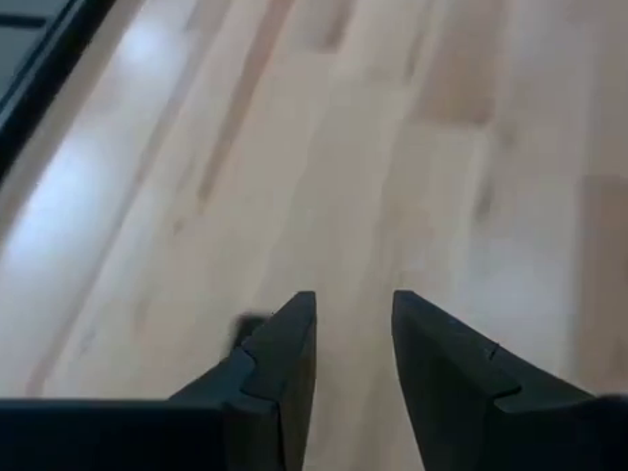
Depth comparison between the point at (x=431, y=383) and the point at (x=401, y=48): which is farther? point at (x=401, y=48)
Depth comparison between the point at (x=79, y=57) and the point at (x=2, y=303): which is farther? point at (x=79, y=57)
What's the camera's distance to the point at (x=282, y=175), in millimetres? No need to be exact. 233
